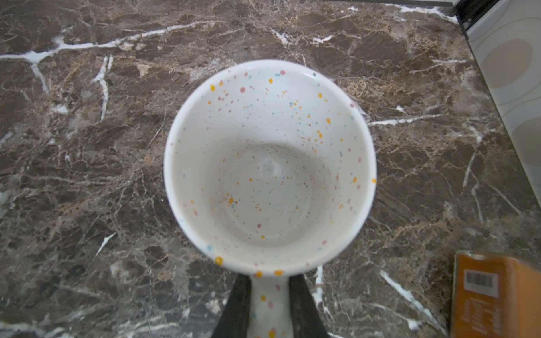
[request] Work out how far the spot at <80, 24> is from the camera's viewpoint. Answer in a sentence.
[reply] The spot at <80, 24> sits about 206 mm away.
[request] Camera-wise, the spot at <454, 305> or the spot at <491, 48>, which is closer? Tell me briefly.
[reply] The spot at <454, 305>, I think.
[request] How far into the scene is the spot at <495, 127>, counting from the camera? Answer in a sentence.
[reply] The camera is 214 mm from the spot at <495, 127>.
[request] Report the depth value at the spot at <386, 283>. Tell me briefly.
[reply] Depth: 161 mm.
